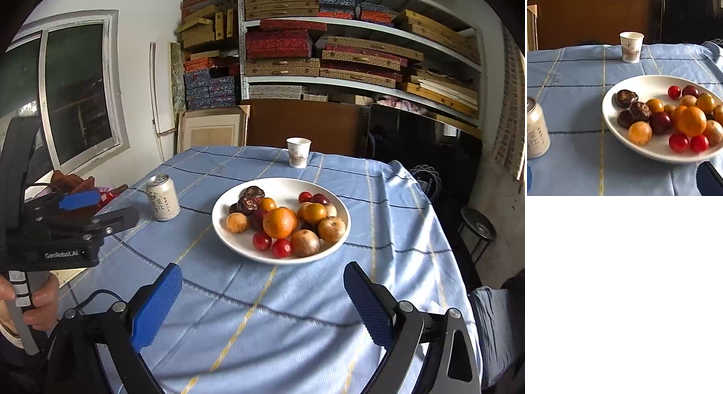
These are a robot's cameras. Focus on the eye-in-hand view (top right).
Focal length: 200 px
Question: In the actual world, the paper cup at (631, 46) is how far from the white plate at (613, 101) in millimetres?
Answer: Around 248 mm.

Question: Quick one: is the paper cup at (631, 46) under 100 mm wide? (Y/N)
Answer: Y.

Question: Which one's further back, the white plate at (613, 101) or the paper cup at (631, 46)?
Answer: It would be the paper cup.

